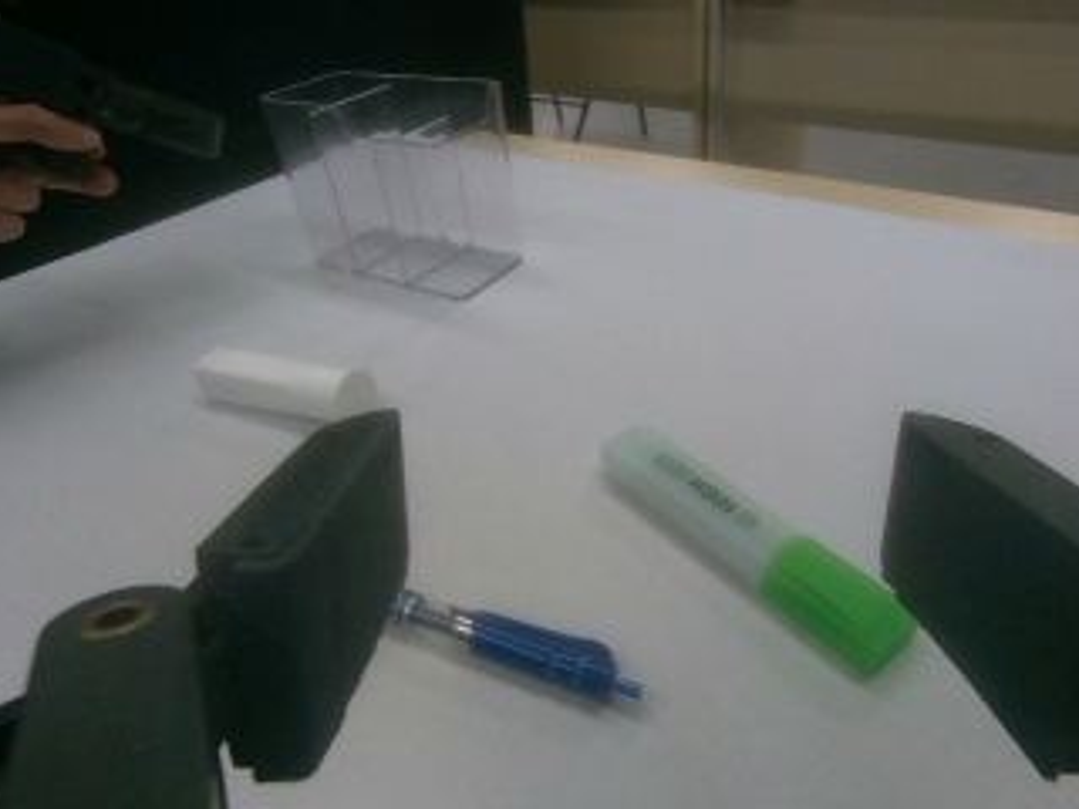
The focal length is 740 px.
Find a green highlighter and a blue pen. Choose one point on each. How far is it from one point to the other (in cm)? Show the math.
Green highlighter: pixel (804, 581), depth: about 21.2 cm
Blue pen: pixel (568, 662), depth: about 20.1 cm
Difference across the image: about 7.1 cm
Depth difference = 21.2 - 20.1 = 1.1 cm
Total distance = sqrt(difference across the image^2 + depth difference^2) = sqrt(7.1^2 + 1.1^2) = 7.2 cm
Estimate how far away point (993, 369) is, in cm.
31.1
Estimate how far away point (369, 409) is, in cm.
31.9
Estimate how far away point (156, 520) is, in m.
0.28
